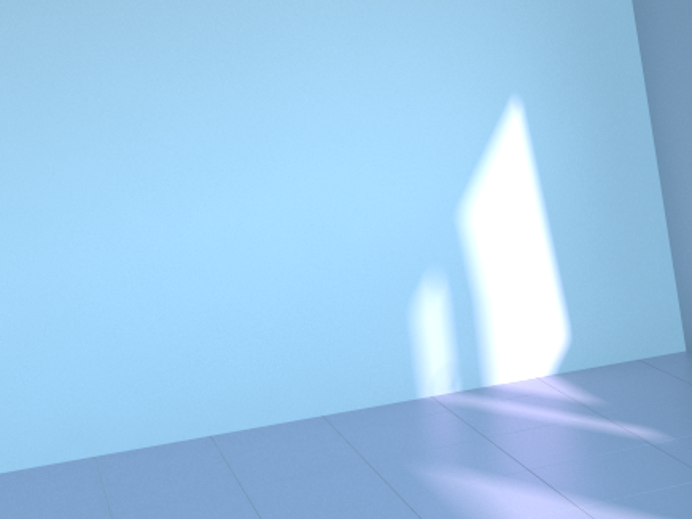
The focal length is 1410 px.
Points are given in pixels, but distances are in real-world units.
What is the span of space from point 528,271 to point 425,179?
50 cm

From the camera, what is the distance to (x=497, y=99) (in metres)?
4.96

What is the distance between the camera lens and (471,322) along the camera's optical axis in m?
4.95

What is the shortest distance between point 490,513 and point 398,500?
0.99 feet

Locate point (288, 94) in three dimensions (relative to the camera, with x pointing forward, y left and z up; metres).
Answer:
(4.78, 0.19, 0.56)

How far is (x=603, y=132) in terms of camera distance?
5.05 m

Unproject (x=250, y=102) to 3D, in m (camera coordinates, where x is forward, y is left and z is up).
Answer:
(4.75, 0.32, 0.53)

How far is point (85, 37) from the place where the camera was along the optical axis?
4.62 m

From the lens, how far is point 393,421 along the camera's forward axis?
4729 mm

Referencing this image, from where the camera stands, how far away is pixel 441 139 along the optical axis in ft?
16.1

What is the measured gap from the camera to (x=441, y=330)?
16.2ft

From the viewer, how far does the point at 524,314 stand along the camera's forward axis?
4984 mm

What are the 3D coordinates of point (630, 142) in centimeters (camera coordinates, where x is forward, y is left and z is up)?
(507, -103, 42)

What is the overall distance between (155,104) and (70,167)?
1.14ft

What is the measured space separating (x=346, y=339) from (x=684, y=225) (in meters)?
1.27

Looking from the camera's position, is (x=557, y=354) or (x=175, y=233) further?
(x=557, y=354)

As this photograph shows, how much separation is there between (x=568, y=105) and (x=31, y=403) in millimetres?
2121

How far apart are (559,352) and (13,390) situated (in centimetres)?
188

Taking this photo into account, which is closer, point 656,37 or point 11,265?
point 11,265

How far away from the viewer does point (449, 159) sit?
4915 millimetres
